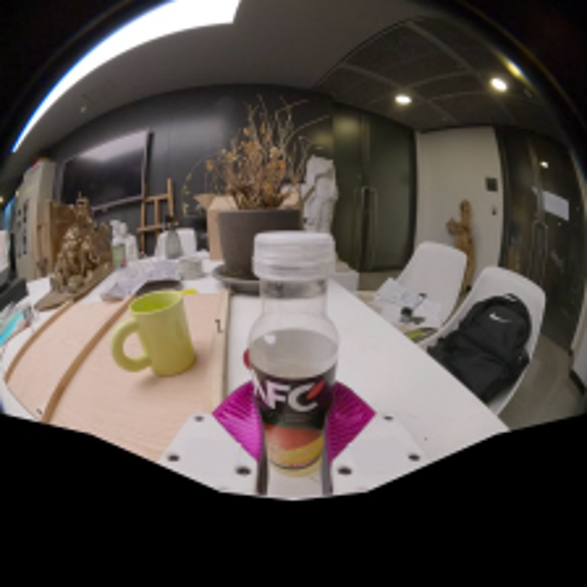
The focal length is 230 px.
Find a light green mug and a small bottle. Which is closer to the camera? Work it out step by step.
Light green mug: pixel (161, 323), depth ≈ 23.8 cm
Small bottle: pixel (292, 344), depth ≈ 9.1 cm
Depths: 9.1 < 23.8
Closer to the camera: small bottle
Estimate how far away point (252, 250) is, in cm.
53.7
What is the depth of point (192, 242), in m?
1.803
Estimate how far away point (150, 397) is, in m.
0.219
